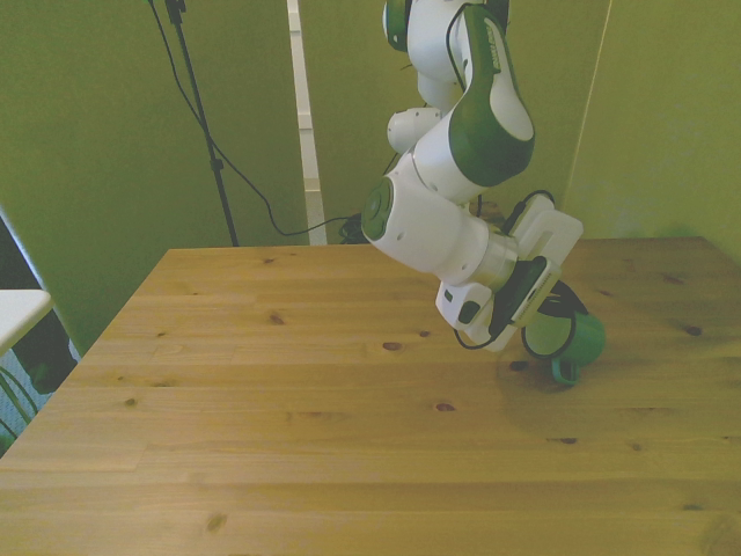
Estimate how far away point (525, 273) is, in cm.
55.3
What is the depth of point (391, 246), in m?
0.48
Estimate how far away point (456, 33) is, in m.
0.54
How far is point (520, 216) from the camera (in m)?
0.54
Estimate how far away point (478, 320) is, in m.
0.56
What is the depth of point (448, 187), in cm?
50.2
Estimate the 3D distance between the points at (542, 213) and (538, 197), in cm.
2.1
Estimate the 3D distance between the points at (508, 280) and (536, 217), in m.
0.08
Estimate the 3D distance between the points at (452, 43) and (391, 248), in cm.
27.2
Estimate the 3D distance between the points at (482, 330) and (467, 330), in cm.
2.6
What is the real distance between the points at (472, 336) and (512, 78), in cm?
30.4
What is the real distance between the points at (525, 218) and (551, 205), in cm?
3.6
